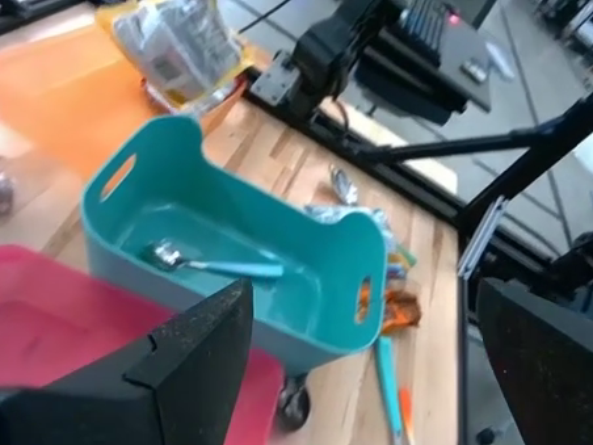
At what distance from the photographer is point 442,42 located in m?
1.139

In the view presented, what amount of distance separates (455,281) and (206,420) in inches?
26.18

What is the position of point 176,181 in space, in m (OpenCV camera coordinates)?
(-0.135, -0.046, 0.494)

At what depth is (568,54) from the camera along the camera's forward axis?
4.659m

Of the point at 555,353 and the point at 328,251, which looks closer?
the point at 555,353

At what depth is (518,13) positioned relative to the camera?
4879mm

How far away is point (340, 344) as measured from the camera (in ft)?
1.384

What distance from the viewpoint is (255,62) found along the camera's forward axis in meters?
0.767

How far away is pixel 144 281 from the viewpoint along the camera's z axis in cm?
34.1

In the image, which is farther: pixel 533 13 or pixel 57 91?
pixel 533 13

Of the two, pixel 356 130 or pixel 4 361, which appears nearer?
pixel 4 361

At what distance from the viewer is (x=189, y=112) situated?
572 mm

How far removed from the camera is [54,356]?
1.216ft

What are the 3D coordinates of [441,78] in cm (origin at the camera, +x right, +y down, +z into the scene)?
(37.4, -37.2, 106.7)

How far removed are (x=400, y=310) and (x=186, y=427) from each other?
513mm

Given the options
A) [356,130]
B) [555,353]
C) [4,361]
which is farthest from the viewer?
[356,130]

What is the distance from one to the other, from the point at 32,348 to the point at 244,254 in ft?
0.750

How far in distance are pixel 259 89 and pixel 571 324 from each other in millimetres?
688

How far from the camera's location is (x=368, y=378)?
49.2 centimetres

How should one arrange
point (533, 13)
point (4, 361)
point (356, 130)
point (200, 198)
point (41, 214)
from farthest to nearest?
point (533, 13) → point (356, 130) → point (200, 198) → point (41, 214) → point (4, 361)

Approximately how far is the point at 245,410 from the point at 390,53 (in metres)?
0.955

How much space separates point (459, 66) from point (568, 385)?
1240 millimetres

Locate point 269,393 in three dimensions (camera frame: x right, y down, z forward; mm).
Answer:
(-23, 149, 374)
